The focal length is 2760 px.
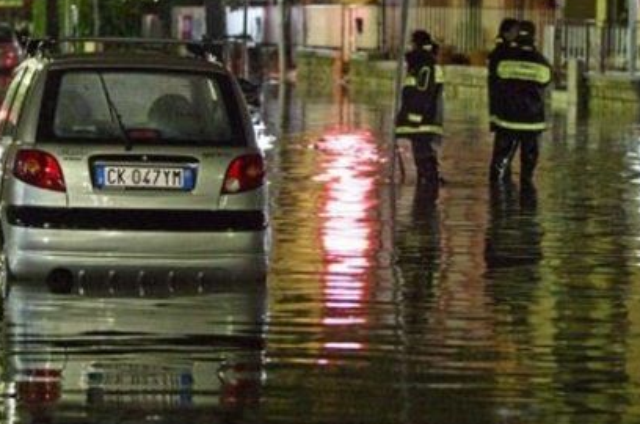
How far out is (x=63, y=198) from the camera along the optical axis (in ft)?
48.3

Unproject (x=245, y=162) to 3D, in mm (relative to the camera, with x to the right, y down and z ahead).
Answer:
(-402, -267, 14933)

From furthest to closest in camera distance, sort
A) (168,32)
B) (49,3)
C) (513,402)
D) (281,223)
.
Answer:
(168,32)
(49,3)
(281,223)
(513,402)

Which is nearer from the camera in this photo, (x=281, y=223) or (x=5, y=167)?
(x=5, y=167)

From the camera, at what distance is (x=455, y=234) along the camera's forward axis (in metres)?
20.5

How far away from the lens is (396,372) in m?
12.4

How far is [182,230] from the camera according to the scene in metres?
14.8

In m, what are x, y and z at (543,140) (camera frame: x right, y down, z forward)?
(2.95, -0.94, 36.44)

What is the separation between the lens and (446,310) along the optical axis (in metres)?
15.2

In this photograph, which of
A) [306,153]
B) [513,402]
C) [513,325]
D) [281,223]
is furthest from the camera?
[306,153]

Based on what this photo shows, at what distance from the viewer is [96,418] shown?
1084 centimetres

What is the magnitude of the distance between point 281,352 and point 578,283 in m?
4.15

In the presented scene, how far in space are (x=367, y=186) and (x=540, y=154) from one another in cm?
686

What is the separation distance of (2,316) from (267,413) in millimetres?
3657

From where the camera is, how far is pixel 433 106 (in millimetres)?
25586

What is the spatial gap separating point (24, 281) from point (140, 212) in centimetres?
77

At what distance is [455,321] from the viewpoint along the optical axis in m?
14.6

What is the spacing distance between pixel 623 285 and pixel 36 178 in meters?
3.97

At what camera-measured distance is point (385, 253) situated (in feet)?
61.5

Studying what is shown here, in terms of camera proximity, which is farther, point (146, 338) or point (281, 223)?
point (281, 223)

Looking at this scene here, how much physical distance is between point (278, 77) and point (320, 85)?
9.19 ft

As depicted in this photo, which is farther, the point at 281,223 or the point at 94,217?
the point at 281,223

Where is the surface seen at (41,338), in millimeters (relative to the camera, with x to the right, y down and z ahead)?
(-1351, 613, 13444)
